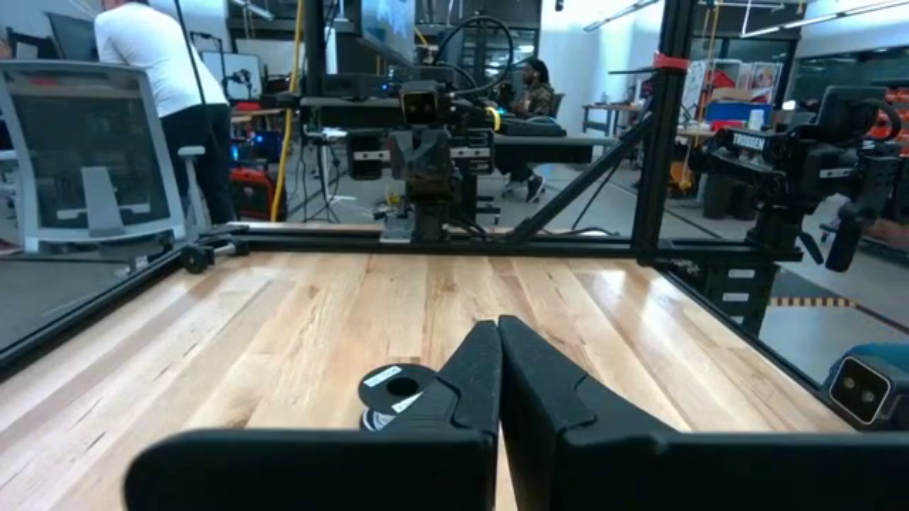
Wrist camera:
Query: I need the approach-axis distance from the fingertips to the spool. (in mm) Reply in plain English.
Result: 215mm in the pointing direction.
Query: How much lateral travel brings the tool tip in line with the spool? (in mm) Reply in plain English.
Result: For the spool: 63mm left.
